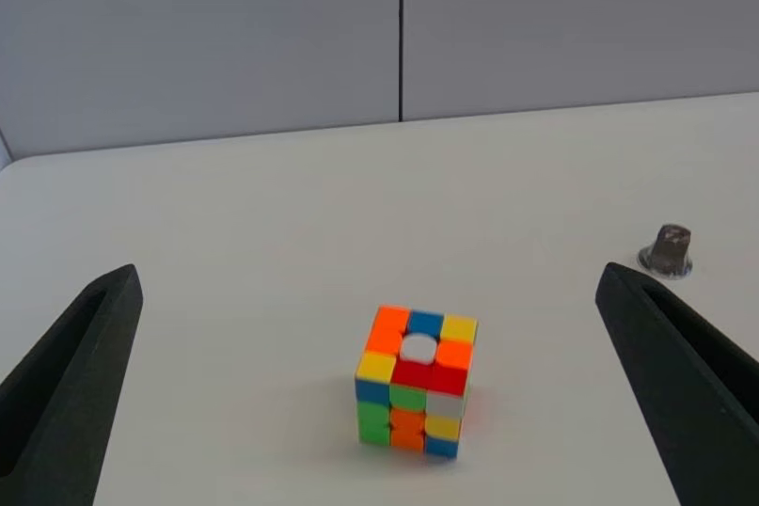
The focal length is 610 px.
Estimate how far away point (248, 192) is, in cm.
54.9
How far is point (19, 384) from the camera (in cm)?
8.6
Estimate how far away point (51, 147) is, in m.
0.622
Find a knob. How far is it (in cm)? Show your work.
Location: (666, 251)
Edges: (639, 252), (687, 252)
Apparent span = 687 - 639 = 48 px
Real span ≈ 3.2 cm
Distance = focal length * real span / apparent span = 610 * 3.2 / 48 = 40.7 cm
